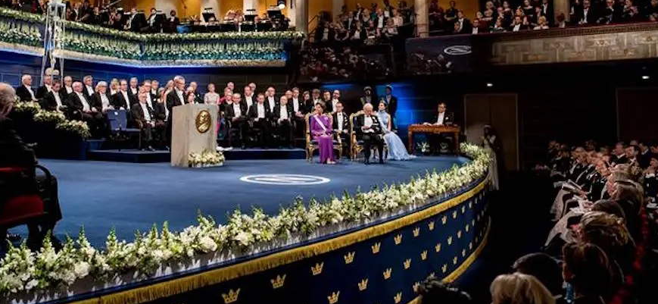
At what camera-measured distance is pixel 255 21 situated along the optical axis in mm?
15413

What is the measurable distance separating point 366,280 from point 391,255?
45 cm

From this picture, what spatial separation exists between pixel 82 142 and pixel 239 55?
22.1 ft

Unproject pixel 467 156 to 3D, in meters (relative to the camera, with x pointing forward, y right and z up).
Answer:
(11.66, 2.98, -0.09)

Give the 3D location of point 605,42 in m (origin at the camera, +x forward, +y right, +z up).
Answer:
(12.32, 6.21, 2.47)

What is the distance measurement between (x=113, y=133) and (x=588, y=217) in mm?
9454

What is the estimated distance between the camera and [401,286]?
4.44 meters

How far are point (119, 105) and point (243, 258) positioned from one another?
925 centimetres

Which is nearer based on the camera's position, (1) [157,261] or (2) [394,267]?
(1) [157,261]

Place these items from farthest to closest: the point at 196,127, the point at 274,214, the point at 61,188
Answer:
1. the point at 196,127
2. the point at 61,188
3. the point at 274,214

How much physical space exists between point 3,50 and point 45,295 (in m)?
12.4

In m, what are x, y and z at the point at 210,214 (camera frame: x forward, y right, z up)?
(3.86, -0.88, -0.47)

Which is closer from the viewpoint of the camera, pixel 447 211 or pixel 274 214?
pixel 274 214

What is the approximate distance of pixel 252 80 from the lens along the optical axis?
1591cm

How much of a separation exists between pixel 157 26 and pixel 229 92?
5189 millimetres

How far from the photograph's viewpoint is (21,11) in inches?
465

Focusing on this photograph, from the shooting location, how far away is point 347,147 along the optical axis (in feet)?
37.6

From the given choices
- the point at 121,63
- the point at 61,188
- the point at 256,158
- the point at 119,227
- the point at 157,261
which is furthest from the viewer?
the point at 121,63

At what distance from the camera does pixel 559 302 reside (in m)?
2.25

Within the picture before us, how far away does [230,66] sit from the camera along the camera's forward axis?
15434 millimetres

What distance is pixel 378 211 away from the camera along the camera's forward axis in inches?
160

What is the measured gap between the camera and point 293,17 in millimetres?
17340

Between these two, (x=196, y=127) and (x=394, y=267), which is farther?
(x=196, y=127)
